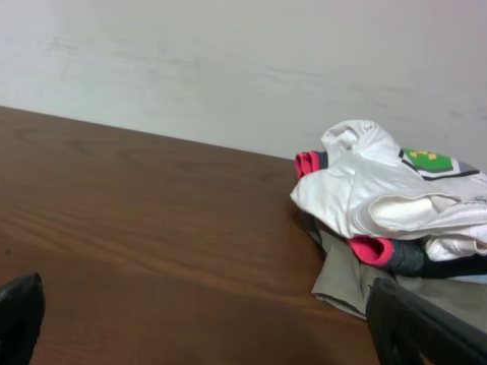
How far are the pincers' tips from the cloth at (x=392, y=192), in centimeters?
around 30.5 cm
